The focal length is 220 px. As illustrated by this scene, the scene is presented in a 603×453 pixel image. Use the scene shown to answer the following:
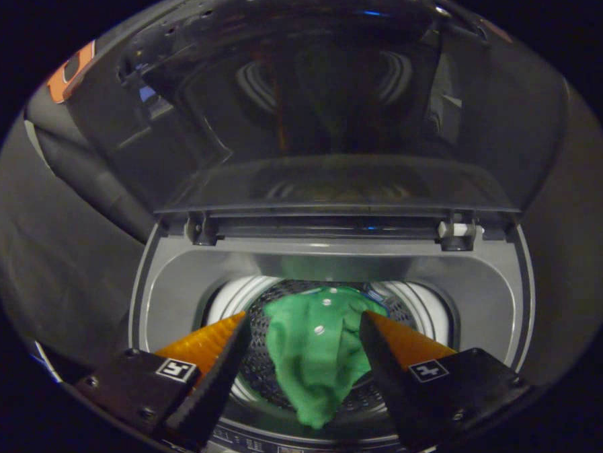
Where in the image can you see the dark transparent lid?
[337,122]

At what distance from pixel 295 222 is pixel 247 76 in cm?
13.0

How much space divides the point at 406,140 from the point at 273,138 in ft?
0.255

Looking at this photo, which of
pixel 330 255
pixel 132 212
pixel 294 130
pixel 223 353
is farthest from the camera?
pixel 132 212

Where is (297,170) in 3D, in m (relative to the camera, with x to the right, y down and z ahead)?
(-0.003, -0.042, 0.138)

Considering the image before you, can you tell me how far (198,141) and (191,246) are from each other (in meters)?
0.111

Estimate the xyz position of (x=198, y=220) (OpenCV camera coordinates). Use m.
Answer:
(-0.098, -0.007, 0.190)

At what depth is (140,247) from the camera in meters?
0.757

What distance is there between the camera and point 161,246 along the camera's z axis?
7.56 inches

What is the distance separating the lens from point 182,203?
180 millimetres

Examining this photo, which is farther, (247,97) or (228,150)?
(228,150)

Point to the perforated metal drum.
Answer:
(256,363)

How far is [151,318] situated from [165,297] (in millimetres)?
30

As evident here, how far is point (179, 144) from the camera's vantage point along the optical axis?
0.424 ft

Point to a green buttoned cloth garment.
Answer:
(313, 349)

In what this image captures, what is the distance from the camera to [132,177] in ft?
0.510

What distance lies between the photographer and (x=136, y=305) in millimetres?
149

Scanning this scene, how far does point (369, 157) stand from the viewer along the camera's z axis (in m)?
0.119

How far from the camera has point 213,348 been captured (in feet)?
0.296

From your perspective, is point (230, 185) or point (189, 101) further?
point (230, 185)

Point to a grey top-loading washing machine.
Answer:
(499,303)
